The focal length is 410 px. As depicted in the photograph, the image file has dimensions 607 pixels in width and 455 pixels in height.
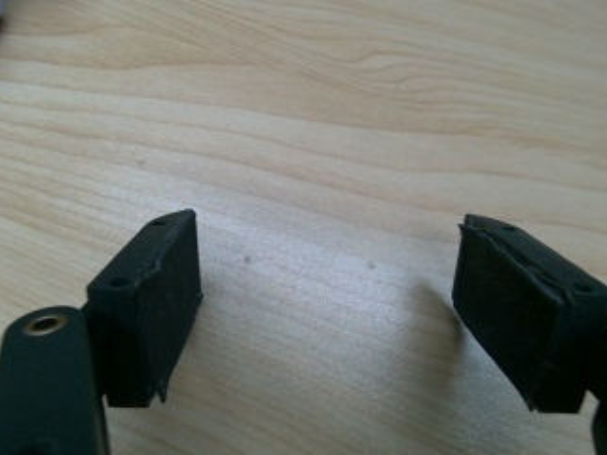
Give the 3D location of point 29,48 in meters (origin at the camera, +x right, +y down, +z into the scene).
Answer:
(-0.098, -0.064, 0.144)

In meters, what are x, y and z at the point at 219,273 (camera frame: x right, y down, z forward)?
(-0.022, 0.012, 0.107)

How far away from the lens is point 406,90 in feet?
0.476

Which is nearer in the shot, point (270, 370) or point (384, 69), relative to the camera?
point (270, 370)

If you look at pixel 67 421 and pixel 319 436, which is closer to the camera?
pixel 67 421

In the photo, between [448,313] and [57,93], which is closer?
[448,313]

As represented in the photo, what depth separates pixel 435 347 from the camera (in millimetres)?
102

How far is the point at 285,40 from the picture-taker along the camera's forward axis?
155mm

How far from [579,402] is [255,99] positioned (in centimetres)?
11.8

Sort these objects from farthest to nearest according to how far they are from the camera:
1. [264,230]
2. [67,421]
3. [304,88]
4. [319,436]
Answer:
[304,88] > [264,230] > [319,436] > [67,421]

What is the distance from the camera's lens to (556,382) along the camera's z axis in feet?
0.221

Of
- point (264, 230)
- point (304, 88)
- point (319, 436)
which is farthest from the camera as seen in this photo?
point (304, 88)

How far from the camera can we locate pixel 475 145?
135 millimetres

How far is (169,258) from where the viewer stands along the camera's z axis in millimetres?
76

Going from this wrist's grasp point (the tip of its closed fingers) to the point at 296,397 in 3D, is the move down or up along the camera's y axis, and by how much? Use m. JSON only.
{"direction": "down", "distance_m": 0.032}

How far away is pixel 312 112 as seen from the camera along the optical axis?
0.137m

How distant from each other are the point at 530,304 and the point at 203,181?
0.291 ft

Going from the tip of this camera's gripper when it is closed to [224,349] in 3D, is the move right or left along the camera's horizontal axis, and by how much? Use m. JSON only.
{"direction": "left", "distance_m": 0.025}

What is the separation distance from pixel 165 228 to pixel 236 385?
0.040 m

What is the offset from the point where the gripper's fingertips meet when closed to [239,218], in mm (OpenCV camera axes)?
(-24, -9, 3)

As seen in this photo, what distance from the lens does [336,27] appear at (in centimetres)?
16.0

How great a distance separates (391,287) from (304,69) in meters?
0.085

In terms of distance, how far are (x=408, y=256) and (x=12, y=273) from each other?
104 mm

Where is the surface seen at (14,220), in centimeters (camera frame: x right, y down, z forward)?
(-8.0, -0.2, 11.1)

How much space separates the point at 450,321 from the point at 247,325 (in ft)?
0.168

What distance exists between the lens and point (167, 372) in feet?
0.243

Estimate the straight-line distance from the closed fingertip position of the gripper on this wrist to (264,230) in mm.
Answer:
18
